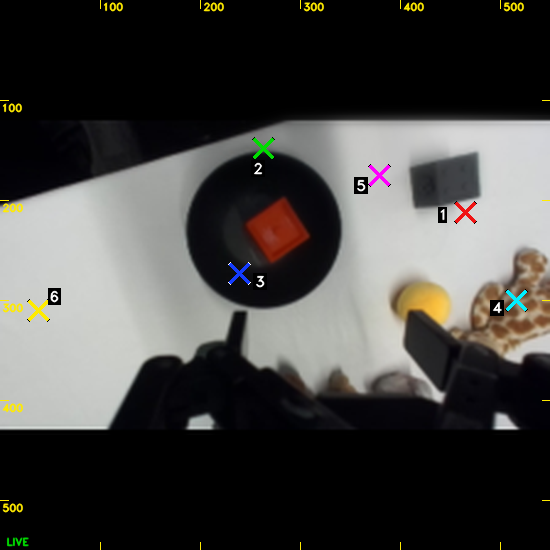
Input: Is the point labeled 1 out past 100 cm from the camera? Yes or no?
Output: No.
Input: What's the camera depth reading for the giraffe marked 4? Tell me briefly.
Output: Maybe 42.4 cm.
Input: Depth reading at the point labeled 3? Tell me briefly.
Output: It's roughly 39.3 cm from the lens.
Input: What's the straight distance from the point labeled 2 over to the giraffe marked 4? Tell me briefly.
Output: Straight line: 41.2 cm.
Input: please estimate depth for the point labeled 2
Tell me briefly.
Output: That's 37.8 cm.
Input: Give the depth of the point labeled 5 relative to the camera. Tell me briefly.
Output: Roughly 40.4 cm from the viewpoint.
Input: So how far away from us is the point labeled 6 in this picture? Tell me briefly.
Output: 37.9 cm.
